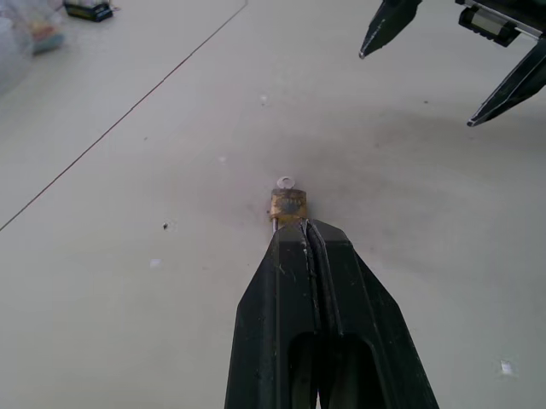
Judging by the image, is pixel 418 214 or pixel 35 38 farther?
pixel 35 38

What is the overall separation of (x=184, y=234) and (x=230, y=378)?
16.1 centimetres

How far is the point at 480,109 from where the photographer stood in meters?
0.17

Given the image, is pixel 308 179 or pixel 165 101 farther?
pixel 165 101

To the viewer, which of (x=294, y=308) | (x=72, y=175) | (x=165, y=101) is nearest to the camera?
(x=294, y=308)

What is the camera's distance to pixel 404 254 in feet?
0.69

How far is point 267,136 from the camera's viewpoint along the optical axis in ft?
0.90

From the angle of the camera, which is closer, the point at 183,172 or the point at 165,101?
the point at 183,172

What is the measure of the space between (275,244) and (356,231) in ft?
0.49

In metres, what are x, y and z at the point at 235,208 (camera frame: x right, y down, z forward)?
(-0.025, 0.001, 0.225)

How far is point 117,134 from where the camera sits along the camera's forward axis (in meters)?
0.27

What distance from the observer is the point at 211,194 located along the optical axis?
0.23 metres

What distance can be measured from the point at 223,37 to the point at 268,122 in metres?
0.17

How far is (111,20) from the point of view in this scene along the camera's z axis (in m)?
0.40

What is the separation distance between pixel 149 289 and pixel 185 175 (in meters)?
0.09

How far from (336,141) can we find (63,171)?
0.21 meters

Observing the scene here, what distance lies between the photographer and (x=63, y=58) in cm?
33.7

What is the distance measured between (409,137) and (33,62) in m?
0.36

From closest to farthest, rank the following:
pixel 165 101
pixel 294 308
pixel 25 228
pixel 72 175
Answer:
pixel 294 308, pixel 25 228, pixel 72 175, pixel 165 101

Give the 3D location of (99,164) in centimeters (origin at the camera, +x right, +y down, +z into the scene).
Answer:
(-12.7, -3.0, 24.5)

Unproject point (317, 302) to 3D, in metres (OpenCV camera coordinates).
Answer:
(0.009, 0.019, 0.066)

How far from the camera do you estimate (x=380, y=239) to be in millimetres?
215

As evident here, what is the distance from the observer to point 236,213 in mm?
222
